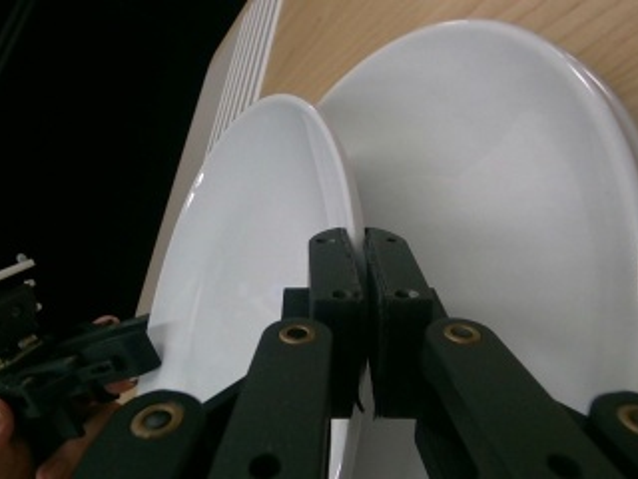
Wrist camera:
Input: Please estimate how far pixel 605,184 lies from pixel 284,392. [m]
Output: 0.081 m.
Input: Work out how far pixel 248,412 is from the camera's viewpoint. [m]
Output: 0.053 m.
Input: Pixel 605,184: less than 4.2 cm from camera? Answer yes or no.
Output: No.
